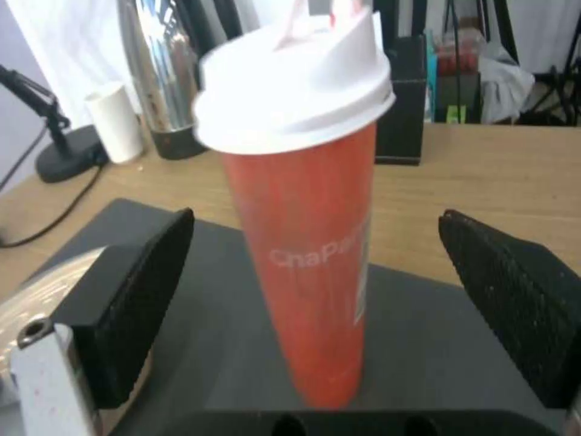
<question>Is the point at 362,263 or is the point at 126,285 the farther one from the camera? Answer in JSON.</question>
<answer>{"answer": "point at 362,263"}</answer>
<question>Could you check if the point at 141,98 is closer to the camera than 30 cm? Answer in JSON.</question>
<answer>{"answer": false}</answer>
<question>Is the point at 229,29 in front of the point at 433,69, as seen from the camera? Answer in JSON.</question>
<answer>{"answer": true}</answer>
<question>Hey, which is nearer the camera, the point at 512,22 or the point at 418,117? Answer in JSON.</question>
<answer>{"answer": "point at 418,117"}</answer>
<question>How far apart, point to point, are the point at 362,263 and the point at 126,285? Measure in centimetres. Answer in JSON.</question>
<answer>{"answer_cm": 11.4}</answer>
